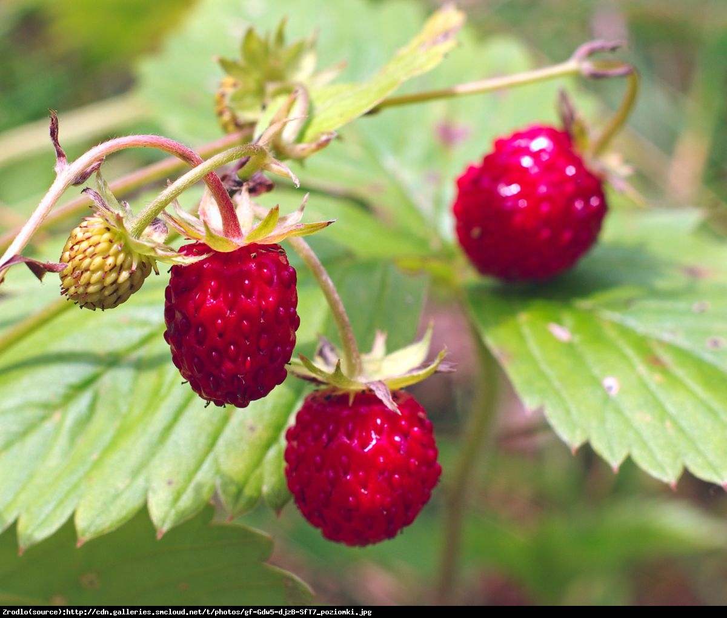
Whats the length of the green calyx near (247, 223)
I need it in centimeters.
1.5 cm
Set the gripper width for the red strawberry near (232, 320): how wide is it? I need it in centimeters.
1.2 cm
Checking: how far is the red strawberry near (232, 320) from my camera right now?
[a] 2.3 cm
[b] 5.0 cm
[c] 24.4 cm
[d] 11.1 cm
d
Could you estimate how far the green calyx near (247, 223) is from the camera?
[a] 11.4 cm
[b] 6.7 cm
a
Find the distance between the unripe green strawberry near (101, 265) and the camera.
[a] 10.4 cm
[b] 19.3 cm
[c] 5.6 cm
[d] 35.8 cm
a
